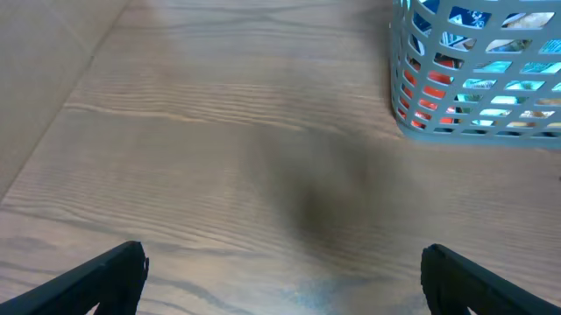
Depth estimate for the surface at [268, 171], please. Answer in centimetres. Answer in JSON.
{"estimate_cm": 39.9}

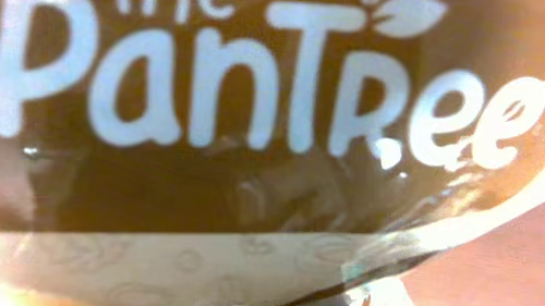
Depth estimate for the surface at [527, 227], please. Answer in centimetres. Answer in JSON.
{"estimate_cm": 50.6}

